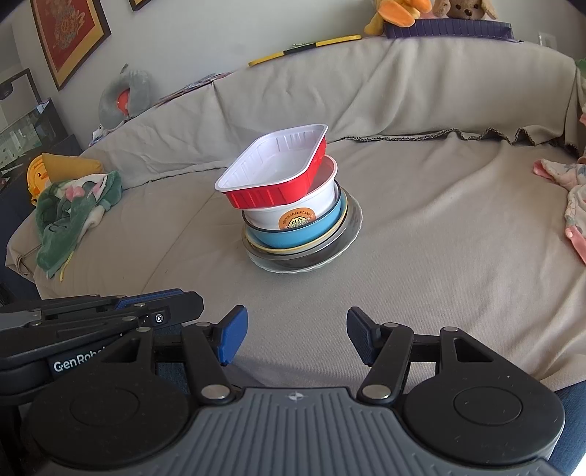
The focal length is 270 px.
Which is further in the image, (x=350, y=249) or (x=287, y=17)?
(x=287, y=17)

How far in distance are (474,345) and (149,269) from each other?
0.619 metres

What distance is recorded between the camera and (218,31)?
76.9 cm

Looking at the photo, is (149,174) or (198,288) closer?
(198,288)

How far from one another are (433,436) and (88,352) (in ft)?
0.367

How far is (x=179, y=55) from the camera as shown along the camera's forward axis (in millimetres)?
860

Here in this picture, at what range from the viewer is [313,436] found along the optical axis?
1.71 inches

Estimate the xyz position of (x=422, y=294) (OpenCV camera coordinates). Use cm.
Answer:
(15.8, 5.8, 31.0)

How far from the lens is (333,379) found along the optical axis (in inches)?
11.35

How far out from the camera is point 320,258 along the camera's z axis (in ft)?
1.136

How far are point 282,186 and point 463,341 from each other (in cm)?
23.0

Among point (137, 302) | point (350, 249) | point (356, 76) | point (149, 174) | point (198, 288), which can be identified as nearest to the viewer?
point (137, 302)

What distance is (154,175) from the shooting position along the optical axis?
1.007m

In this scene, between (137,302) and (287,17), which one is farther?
(287,17)

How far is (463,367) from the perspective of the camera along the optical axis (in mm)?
59

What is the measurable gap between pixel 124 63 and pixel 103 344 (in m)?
1.471

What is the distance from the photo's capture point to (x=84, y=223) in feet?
2.622

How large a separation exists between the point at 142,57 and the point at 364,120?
1070 millimetres

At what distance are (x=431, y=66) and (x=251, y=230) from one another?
1.948 feet

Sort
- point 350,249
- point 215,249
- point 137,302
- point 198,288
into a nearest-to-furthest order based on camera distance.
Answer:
point 137,302 → point 350,249 → point 198,288 → point 215,249

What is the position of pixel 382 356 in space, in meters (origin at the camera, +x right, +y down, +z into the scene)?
(0.025, 0.031, 0.072)

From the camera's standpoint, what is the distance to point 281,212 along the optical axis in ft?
1.036

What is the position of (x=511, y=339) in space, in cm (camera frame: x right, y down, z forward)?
(25.0, 10.7, 23.0)
